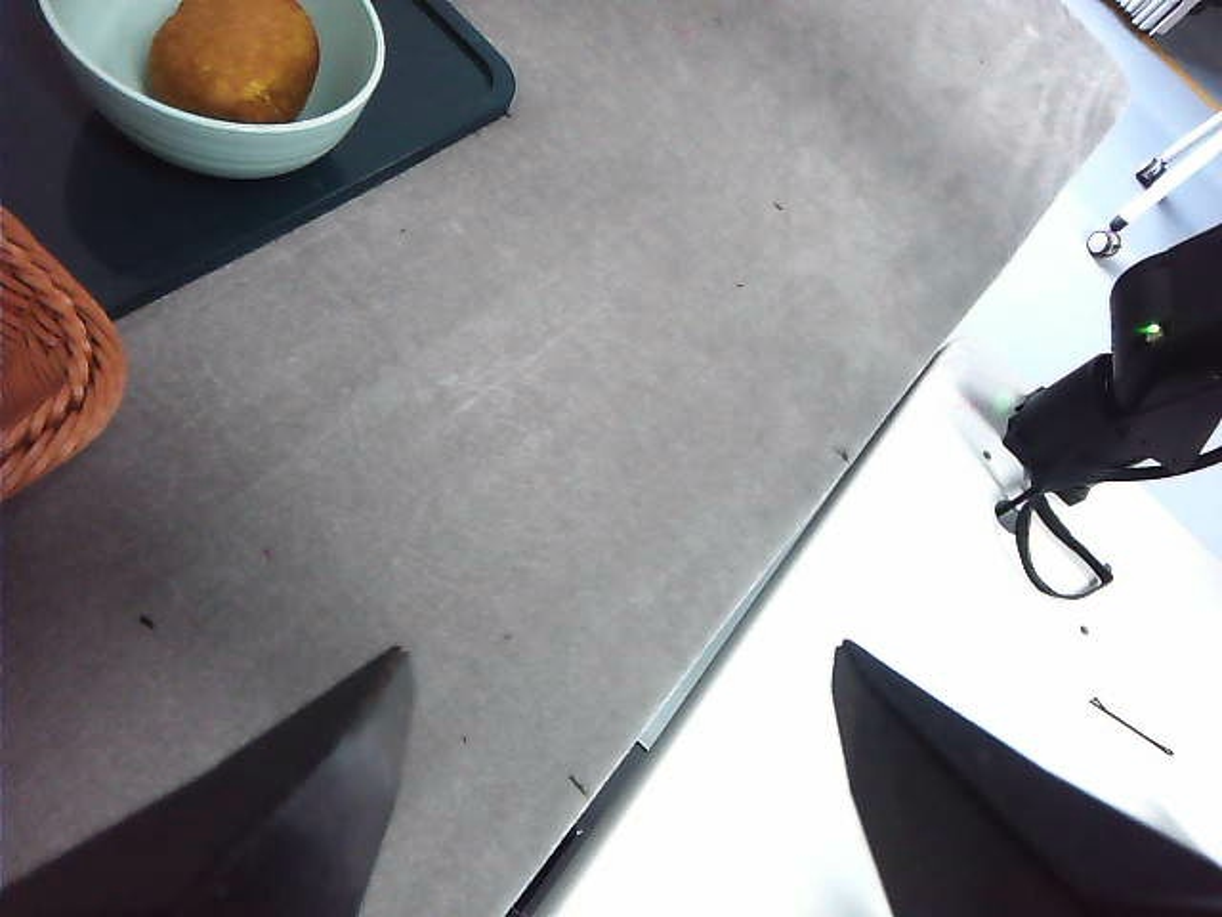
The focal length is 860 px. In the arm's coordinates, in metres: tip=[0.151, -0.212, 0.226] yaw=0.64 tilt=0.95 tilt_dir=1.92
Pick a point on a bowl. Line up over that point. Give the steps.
Bowl: at (115, 98)
Spot straight below the gripper: (402, 851)
Error right in the picture ≈ -0.138 m
Error up in the picture ≈ 0.228 m
Picture right, in the arm's axes = (cos(yaw), sin(yaw)) = (cos(0.64), sin(0.64)) = (0.802, 0.597)
Picture up, in the arm's axes = (-sin(yaw), cos(yaw)) = (-0.597, 0.802)
Move = error right × picture right + error up × picture up = -0.138 × (0.802, 0.597) + 0.228 × (-0.597, 0.802) = (-0.247, 0.100) m
New position = tip + move = (0.151, -0.212) + (-0.247, 0.100) = (-0.096, -0.112) m
Distance to move = √((-0.247)² + 0.100²) = 0.266 m
Already lined up (within 0.02 m)? 0.266 ≥ 0.02, so no
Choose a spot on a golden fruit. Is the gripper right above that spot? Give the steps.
Golden fruit: at (235, 54)
Spot straight below the gripper: (402, 851)
Error right in the picture ≈ -0.108 m
Error up in the picture ≈ 0.271 m
Picture right, in the arm's axes = (cos(yaw), sin(yaw)) = (cos(0.64), sin(0.64)) = (0.802, 0.597)
Picture up, in the arm's axes = (-sin(yaw), cos(yaw)) = (-0.597, 0.802)
Move = error right × picture right + error up × picture up = -0.108 × (0.802, 0.597) + 0.271 × (-0.597, 0.802) = (-0.248, 0.153) m
New position = tip + move = (0.151, -0.212) + (-0.248, 0.153) = (-0.097, -0.059) m
Distance to move = √((-0.248)² + 0.153²) = 0.291 m
Lined up (within 0.02 m)? 0.291 ≥ 0.02, so no
